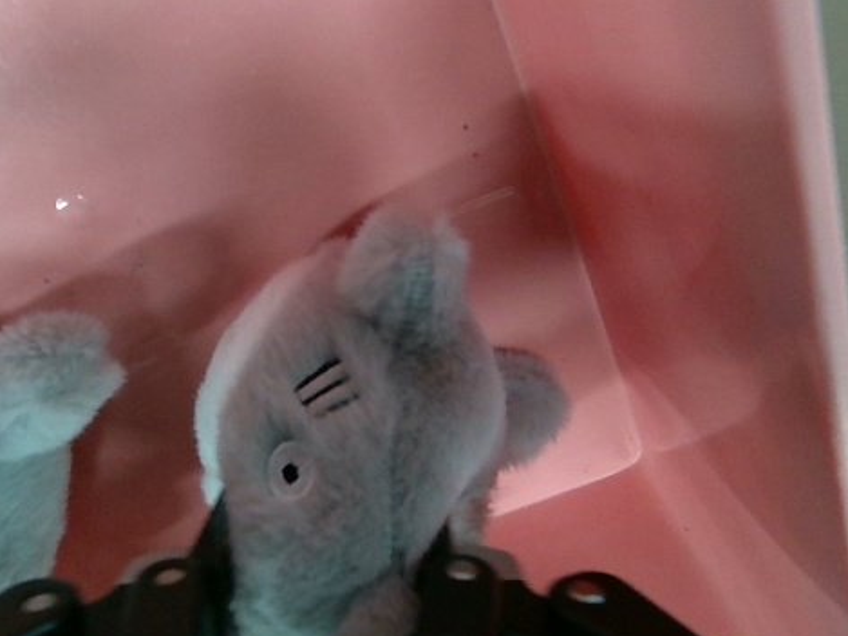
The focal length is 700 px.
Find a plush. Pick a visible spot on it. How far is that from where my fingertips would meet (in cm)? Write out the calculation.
Where the fingertips would meet: at (332, 513), depth ~ 16.4 cm
Plush: at (360, 418), depth ~ 12.8 cm
Forward = object depth - fingertip depth = 12.8 - 16.4 = -3.6 cm
Right of the fingertips ~ 0.8 cm
Down from the fingertips ~ -3.1 cm
Straight-line distance = sqrt(forward**2 + right**2 + down**2) = sqrt((-3.6)**2 + 0.8**2 + (-3.1)**2) = 4.8 cm
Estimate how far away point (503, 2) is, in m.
0.153
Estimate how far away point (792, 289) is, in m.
0.099
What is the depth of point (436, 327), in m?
0.137
